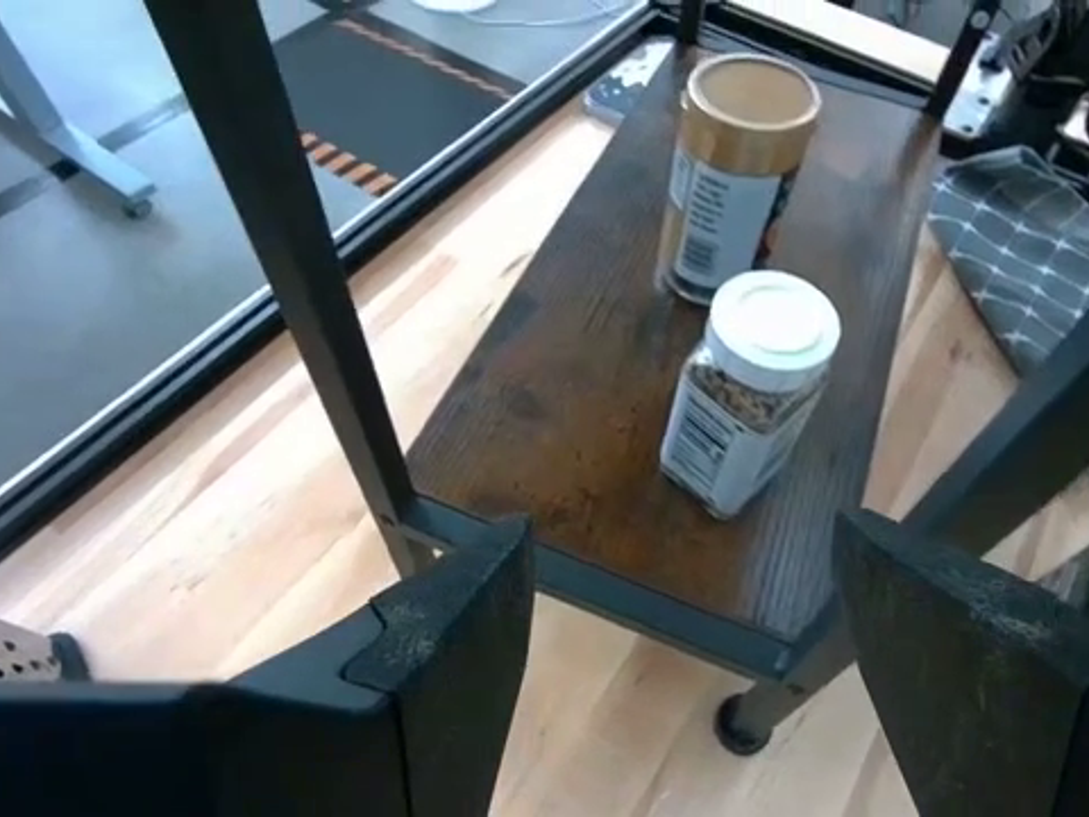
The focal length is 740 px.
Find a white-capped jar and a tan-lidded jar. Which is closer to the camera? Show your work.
White-capped jar: at (754, 391), depth ≈ 26.9 cm
Tan-lidded jar: at (736, 169), depth ≈ 33.2 cm
Depths: 26.9 < 33.2
Closer to the camera: white-capped jar
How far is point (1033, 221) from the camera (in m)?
0.62
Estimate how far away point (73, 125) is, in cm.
174.0
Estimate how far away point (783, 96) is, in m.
0.34
